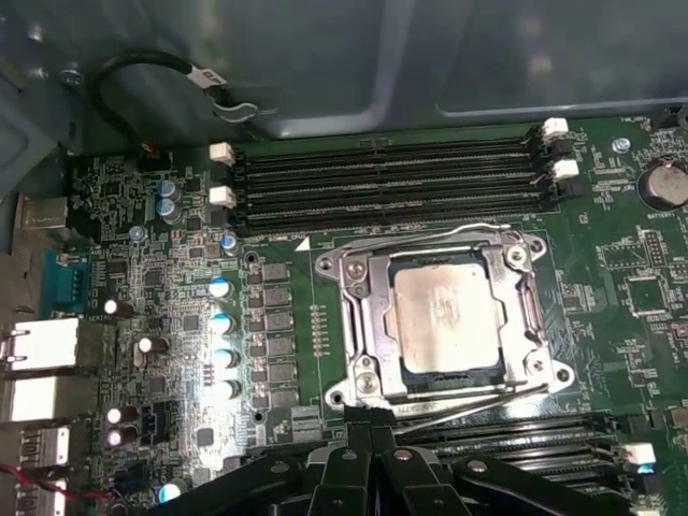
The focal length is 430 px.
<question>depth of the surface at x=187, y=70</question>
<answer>15.7cm</answer>
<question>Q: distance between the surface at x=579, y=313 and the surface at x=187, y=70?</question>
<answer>18.9cm</answer>
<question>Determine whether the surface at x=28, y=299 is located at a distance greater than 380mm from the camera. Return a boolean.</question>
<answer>false</answer>
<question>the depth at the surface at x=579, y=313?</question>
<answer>18.5cm</answer>
